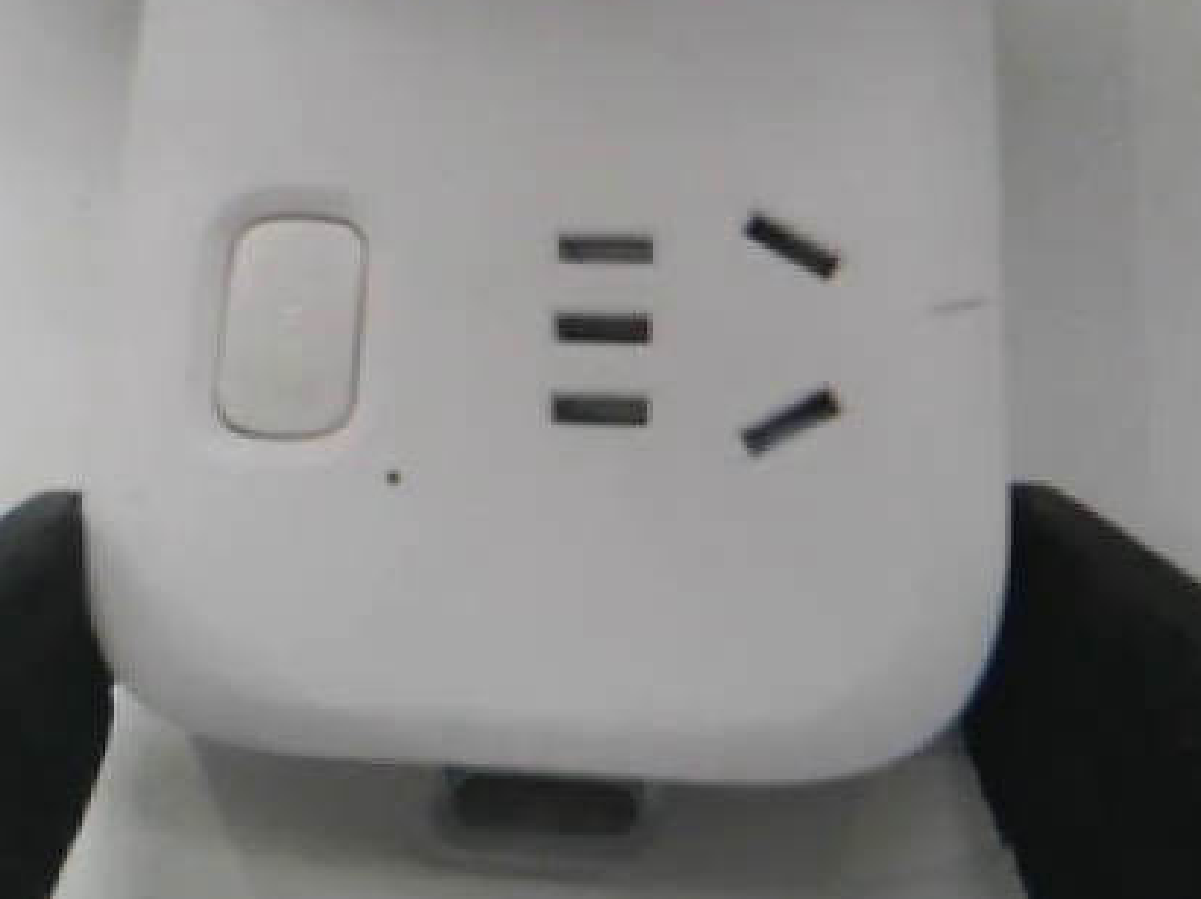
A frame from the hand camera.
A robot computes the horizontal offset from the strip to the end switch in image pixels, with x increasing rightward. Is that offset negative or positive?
Negative
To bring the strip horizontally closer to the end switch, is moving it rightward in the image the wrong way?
Yes
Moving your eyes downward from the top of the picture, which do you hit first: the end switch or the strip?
The end switch
